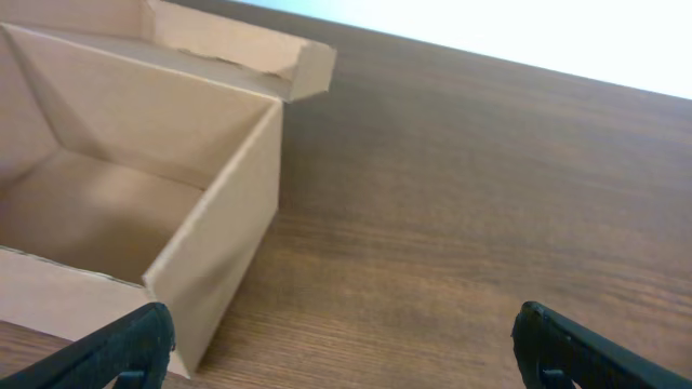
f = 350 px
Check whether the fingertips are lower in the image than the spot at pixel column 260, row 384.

no

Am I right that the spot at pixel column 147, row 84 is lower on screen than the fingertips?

no

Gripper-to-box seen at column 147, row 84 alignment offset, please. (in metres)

0.127 left / 0.038 up

